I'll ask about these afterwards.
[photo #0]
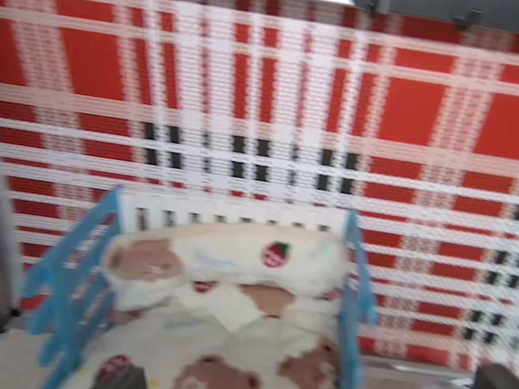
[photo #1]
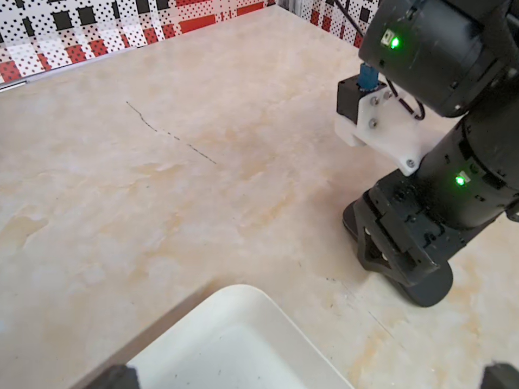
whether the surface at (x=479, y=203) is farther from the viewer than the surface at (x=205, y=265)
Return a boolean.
false
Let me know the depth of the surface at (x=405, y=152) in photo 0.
Close to 42.0 centimetres.
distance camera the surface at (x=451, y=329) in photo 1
28.4 centimetres from the camera.
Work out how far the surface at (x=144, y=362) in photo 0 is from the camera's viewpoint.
About 39.0 centimetres.
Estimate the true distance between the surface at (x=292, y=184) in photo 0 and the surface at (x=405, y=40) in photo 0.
I'd say 20.5 centimetres.
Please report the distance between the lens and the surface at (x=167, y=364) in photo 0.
It's roughly 38.5 centimetres from the lens.
